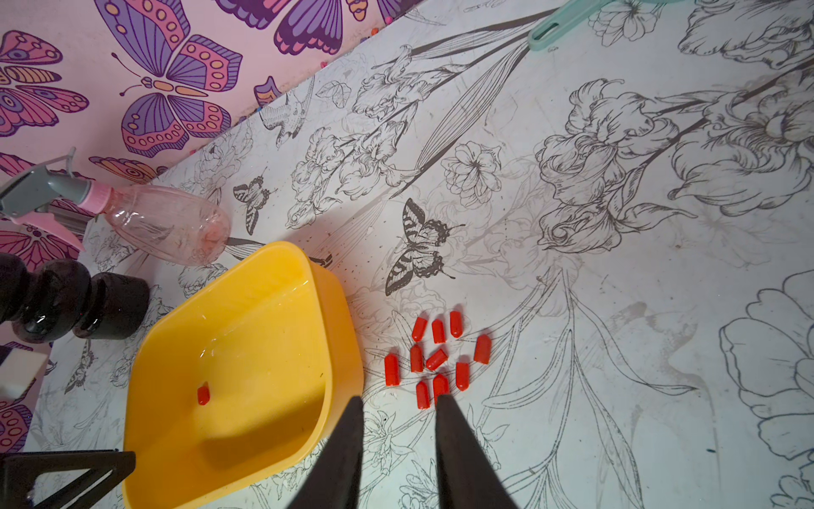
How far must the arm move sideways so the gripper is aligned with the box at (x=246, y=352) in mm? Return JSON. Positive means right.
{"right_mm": -174}
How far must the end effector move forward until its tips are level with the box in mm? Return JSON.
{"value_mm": 175}
